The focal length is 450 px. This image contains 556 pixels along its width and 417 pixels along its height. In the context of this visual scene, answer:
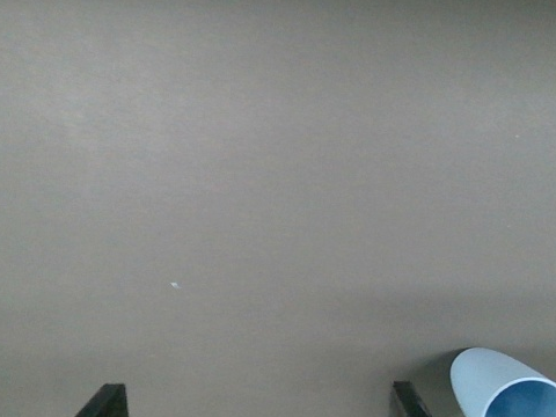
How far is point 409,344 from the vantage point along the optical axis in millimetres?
444

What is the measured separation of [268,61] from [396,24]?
0.126 meters

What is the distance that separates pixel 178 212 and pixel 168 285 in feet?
0.243

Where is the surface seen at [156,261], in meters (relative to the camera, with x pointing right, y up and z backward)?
(-0.120, -0.053, -0.447)

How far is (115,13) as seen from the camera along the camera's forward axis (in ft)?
1.442

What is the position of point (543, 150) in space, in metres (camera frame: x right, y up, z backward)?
(0.259, 0.057, -0.434)

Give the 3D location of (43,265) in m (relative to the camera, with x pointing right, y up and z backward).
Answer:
(-0.235, -0.058, -0.450)

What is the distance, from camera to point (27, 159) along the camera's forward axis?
44.6 centimetres

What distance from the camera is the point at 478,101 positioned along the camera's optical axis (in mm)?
434

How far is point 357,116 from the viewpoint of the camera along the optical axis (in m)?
0.438

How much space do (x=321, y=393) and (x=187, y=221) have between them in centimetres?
22.2

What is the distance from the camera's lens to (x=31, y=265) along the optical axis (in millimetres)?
450

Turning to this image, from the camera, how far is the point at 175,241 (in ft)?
1.464

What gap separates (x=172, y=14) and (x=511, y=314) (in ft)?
1.456

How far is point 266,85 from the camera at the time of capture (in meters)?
0.438

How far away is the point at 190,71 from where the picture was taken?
0.440 m

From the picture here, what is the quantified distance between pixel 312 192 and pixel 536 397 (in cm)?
27.0

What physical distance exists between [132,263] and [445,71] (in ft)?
1.173
